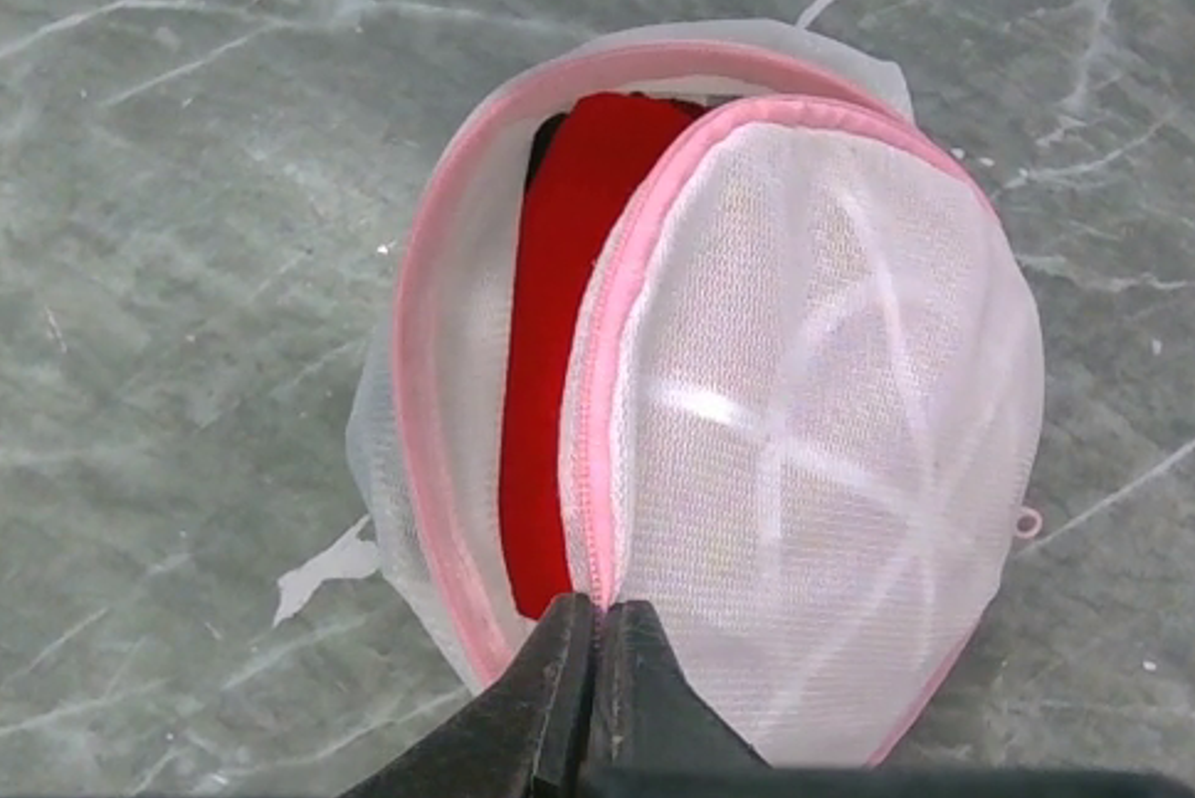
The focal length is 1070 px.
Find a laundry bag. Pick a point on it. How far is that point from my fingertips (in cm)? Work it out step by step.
Where the fingertips would meet: at (607, 624), depth ≈ 14.9 cm
Laundry bag: at (756, 475), depth ≈ 17.8 cm
Forward = object depth - fingertip depth = 17.8 - 14.9 = 2.9 cm
Right of the fingertips ≈ 2.4 cm
Down from the fingertips ≈ -2.1 cm
Total distance = sqrt(forward^2 + right^2 + down^2) = sqrt(2.9^2 + 2.4^2 + (-2.1)^2) = 4.3 cm
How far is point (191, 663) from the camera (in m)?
0.280
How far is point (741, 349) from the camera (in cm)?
17.8
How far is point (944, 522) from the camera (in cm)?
20.5
